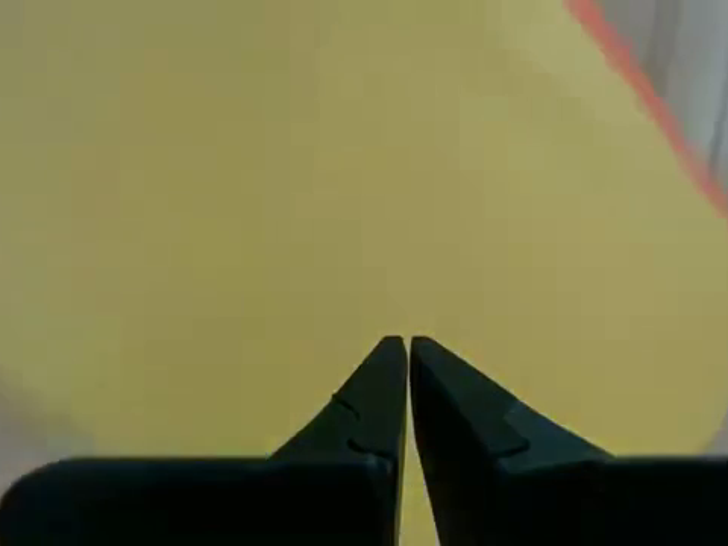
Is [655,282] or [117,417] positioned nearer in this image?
[117,417]

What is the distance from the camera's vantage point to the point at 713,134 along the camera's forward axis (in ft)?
0.710

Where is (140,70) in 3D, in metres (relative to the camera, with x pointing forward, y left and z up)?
(0.149, 0.068, 0.062)

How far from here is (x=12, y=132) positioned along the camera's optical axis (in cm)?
13.9

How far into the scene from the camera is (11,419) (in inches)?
5.36

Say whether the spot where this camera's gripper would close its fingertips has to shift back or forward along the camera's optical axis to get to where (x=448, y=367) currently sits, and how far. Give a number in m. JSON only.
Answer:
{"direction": "back", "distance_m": 0.023}

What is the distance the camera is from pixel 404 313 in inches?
6.68

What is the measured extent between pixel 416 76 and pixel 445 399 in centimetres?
13.5

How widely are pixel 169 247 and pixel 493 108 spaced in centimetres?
12.6

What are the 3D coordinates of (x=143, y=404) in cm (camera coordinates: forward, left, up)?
(14.5, 6.6, -3.9)

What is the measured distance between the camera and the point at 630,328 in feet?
0.646

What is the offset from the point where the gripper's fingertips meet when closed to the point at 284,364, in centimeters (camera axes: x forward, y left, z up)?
(4.8, 3.6, -0.9)

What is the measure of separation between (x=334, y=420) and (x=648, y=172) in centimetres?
19.6

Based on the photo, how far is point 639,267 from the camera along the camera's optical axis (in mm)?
200

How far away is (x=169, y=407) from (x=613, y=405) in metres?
0.164

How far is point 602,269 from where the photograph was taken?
7.67 inches

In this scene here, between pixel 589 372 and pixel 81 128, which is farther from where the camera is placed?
pixel 589 372

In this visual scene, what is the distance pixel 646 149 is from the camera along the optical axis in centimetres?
20.5

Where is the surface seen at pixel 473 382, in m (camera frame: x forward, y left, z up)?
(0.079, -0.018, -0.018)

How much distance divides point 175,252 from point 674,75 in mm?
218

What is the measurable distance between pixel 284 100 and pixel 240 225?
0.044 m

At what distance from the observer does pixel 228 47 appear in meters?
0.157

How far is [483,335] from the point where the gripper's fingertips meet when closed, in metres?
0.076

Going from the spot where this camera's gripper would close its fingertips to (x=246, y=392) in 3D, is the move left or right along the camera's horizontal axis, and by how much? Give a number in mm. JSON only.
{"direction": "left", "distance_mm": 47}
